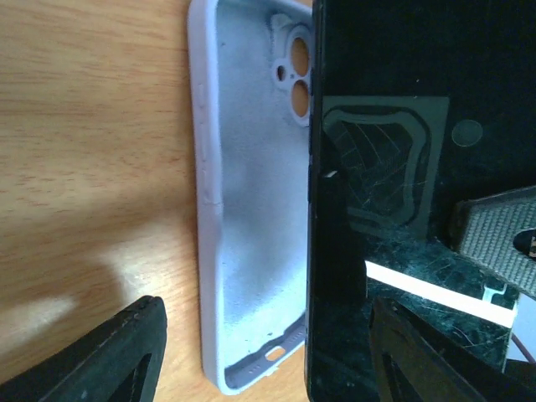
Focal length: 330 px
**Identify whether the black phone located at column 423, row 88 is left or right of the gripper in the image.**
right

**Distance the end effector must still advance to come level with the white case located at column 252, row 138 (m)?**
approx. 0.054 m

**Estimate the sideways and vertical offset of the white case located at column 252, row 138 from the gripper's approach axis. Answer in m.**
left: 0.007 m / up: 0.037 m

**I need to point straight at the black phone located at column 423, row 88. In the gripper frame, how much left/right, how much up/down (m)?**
right: 0.038 m / up: 0.061 m

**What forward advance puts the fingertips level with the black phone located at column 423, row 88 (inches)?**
approx. 0.6 in

